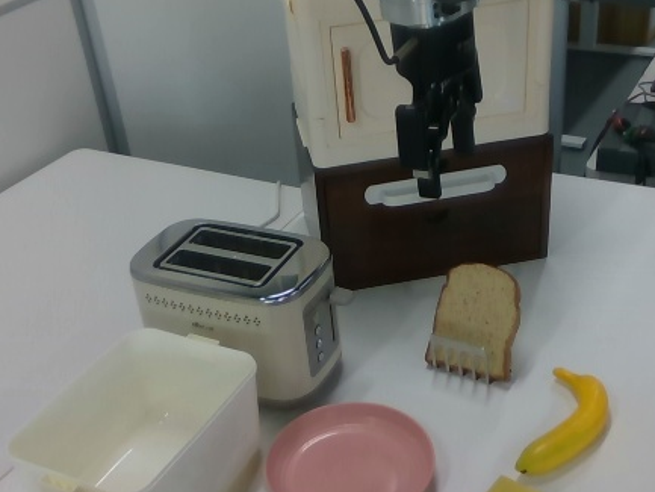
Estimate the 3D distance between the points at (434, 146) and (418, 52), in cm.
8.9
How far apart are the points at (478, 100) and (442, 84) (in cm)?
9.7
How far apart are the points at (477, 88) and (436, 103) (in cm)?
10.0
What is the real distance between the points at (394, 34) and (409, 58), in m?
0.03
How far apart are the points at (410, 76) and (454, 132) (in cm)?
12.7
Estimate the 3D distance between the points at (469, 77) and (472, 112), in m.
0.03
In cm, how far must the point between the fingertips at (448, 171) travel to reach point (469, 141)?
4.6
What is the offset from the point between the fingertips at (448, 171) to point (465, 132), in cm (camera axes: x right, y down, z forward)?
1.9, -4.2, 1.6
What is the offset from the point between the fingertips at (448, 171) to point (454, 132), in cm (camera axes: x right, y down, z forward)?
0.9, -4.3, 2.2
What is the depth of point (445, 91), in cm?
85.8
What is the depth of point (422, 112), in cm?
81.8
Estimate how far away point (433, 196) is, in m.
0.88
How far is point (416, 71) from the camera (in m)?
0.83
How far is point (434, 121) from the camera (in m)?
0.86
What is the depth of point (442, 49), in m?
0.81
